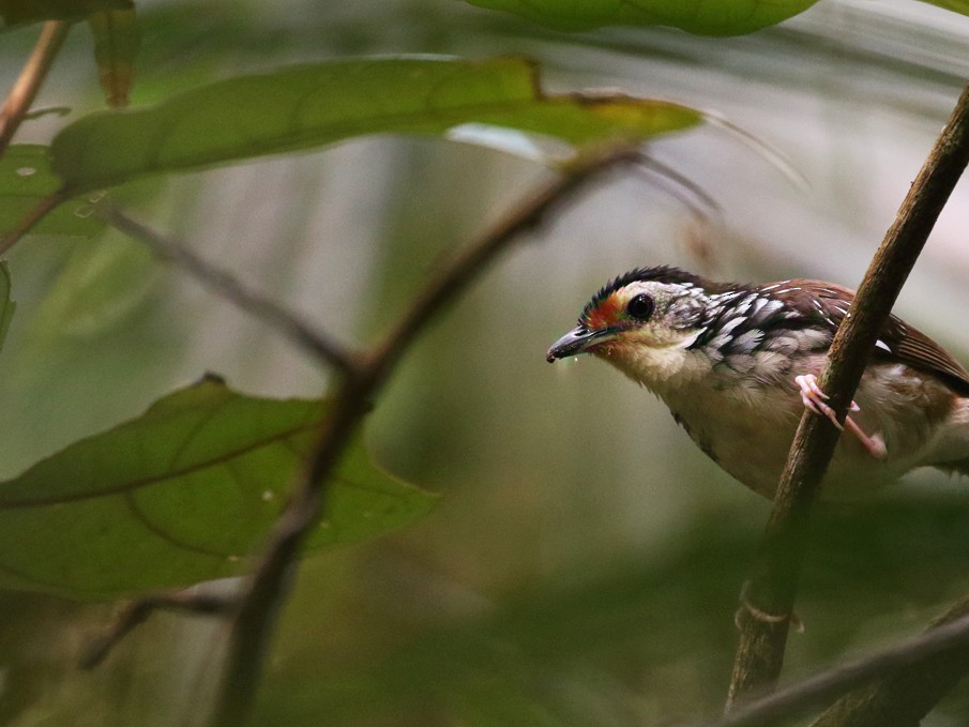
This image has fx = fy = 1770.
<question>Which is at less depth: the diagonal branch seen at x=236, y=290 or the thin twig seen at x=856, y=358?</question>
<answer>That would be the diagonal branch.</answer>
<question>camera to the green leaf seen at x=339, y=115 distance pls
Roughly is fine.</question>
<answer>Its depth is about 359 millimeters.</answer>
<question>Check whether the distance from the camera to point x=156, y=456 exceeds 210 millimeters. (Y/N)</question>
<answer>Y</answer>
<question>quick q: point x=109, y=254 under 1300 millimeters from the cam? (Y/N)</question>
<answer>Y</answer>
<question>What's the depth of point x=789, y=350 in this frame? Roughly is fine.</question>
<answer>Looks like 598 millimeters.</answer>
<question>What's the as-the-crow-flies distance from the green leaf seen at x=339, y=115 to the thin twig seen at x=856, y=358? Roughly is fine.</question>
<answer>Straight line: 146 millimeters.</answer>
